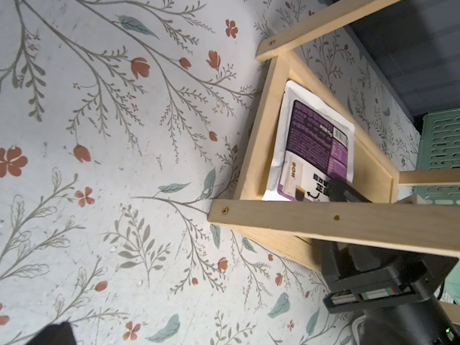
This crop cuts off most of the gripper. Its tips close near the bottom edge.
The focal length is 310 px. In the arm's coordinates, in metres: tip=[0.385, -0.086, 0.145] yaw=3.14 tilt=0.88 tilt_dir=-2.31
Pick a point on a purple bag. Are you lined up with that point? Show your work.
Purple bag: pixel (315, 144)
Where the gripper would land if lowered straight down: (85, 274)
Error right in the image ≈ 0.202 m
Error up in the image ≈ 0.098 m
Image right, in the arm's axes = (cos(yaw), sin(yaw)) = (cos(3.14), sin(3.14)) = (-1.000, 0.002)
Image up, in the arm's axes = (-sin(yaw), cos(yaw)) = (-0.002, -1.000)
Move = error right * image right + error up * image up = 0.202 * (-1.000, 0.002) + 0.098 * (-0.002, -1.000) = (-0.202, -0.098) m
Target = tip + move = (0.385, -0.086) + (-0.202, -0.098) = (0.183, -0.184) m
Distance to move = sqrt((-0.202)^2 + (-0.098)^2) = 0.225 m
Lined up (within 0.02 m)? 0.225 >= 0.02, so no
